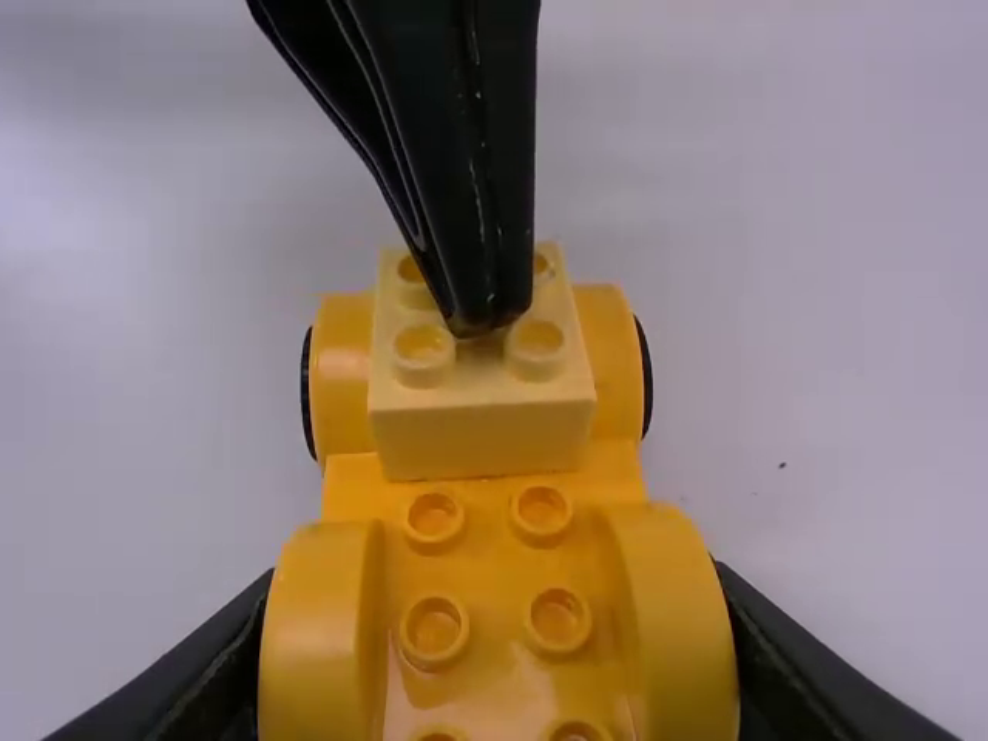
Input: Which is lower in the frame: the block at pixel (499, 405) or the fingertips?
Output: The fingertips
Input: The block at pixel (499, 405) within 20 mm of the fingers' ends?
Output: No
